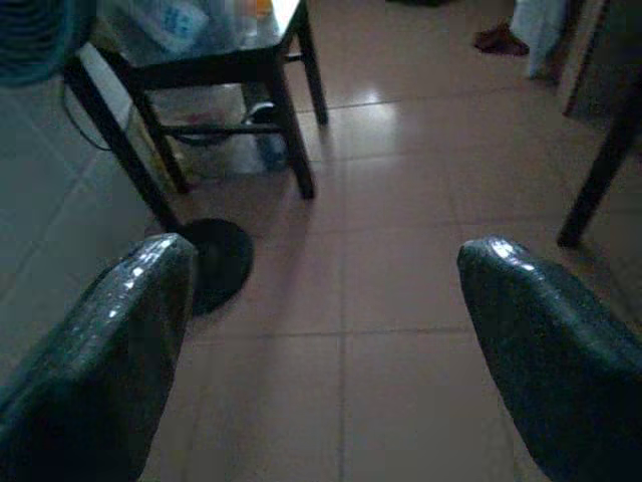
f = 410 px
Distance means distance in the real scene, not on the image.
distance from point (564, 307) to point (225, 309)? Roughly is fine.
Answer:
36 in
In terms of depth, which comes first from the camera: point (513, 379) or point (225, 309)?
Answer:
point (513, 379)
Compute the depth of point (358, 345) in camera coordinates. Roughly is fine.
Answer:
32 in
